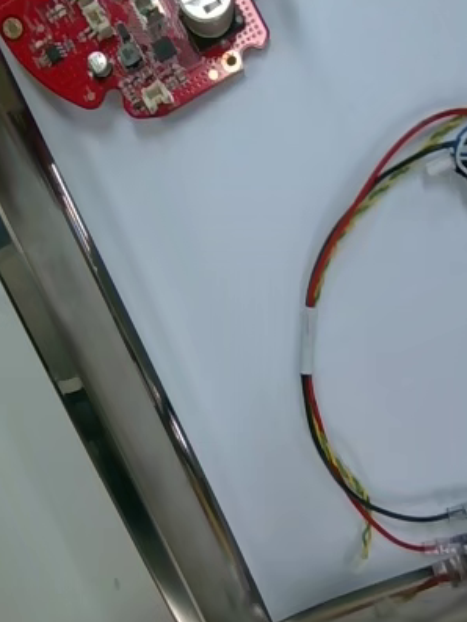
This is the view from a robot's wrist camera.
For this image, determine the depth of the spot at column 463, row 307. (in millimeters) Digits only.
208
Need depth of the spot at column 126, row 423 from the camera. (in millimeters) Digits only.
210
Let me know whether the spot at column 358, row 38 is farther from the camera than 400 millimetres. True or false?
false
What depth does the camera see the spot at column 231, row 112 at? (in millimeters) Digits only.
210
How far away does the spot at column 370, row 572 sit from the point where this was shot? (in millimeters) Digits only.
226
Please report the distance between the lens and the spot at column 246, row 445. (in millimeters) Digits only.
226
